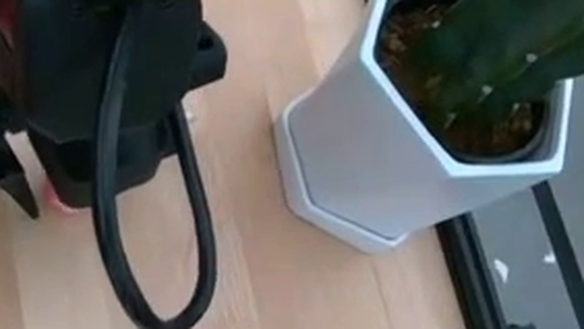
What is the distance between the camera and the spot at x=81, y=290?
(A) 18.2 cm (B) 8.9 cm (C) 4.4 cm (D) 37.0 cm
(D) 37.0 cm
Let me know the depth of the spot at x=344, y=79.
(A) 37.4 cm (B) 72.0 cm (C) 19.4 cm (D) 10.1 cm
(A) 37.4 cm
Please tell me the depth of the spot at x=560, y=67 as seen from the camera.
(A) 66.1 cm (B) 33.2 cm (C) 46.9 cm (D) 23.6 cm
(B) 33.2 cm
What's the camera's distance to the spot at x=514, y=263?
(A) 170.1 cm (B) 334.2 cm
(A) 170.1 cm
